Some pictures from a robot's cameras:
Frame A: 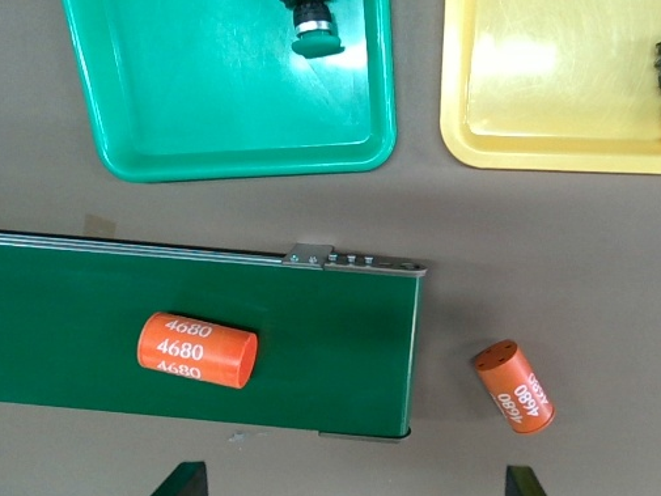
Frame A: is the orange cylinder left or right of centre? left
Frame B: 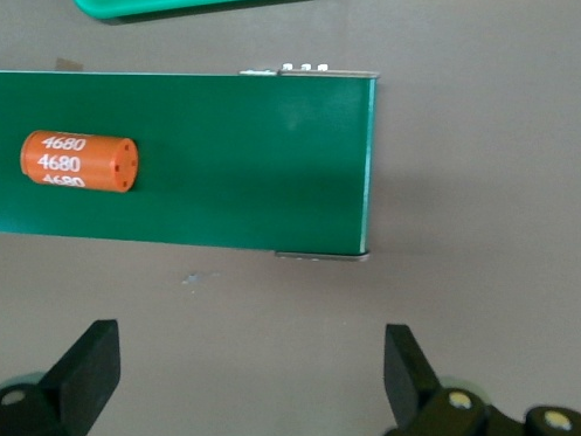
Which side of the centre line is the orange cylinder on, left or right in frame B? left
